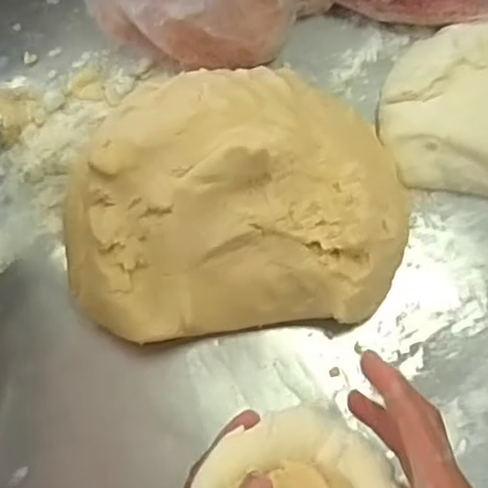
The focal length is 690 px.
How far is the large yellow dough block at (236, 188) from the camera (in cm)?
57.1
